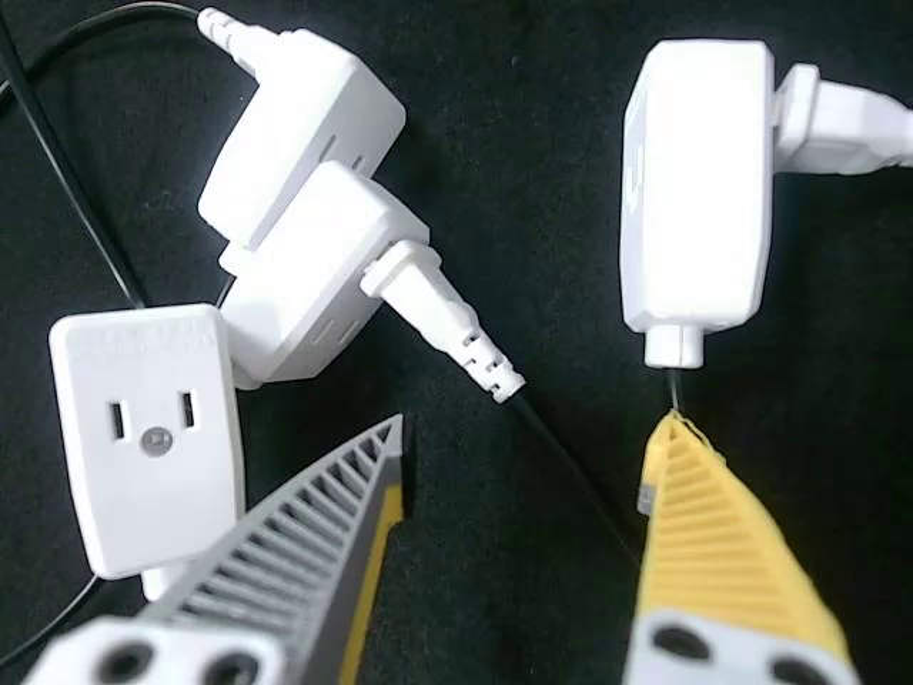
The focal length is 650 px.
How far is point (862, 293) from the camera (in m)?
0.124
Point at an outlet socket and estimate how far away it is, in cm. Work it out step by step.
Pixel: (144, 428)
Opposite edges: (133, 310), (170, 562)
Size in the image = sqrt((170 - 133)^2 + (562 - 310)^2) = 255 px
Real size ≈ 4.7 cm
Distance = focal length * real size / size in the image = 650 * 4.7 / 255 = 12.0 cm
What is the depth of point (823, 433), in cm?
12.4
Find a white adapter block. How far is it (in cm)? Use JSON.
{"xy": [699, 186], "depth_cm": 10.6}
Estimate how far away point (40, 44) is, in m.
0.212
